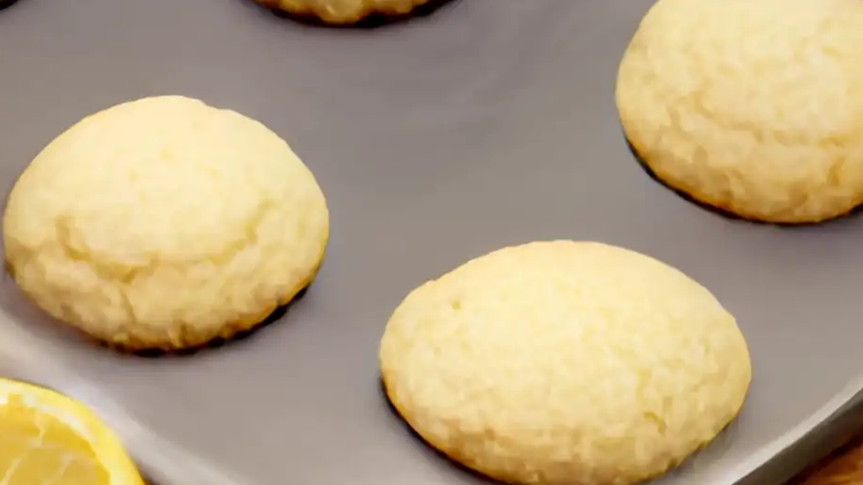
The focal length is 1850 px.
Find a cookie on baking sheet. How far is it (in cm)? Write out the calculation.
Position in the image: (563, 367)
Edges: (380, 355), (748, 373)
Apparent size = √((748 − 380)² + (373 − 355)²) = 368 px
Real size ≈ 5.7 cm
Depth = focal length × real size / apparent size = 1850 × 5.7 / 368 = 28.7 cm
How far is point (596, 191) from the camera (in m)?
0.326
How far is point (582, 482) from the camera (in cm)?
27.9
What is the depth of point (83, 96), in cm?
33.2
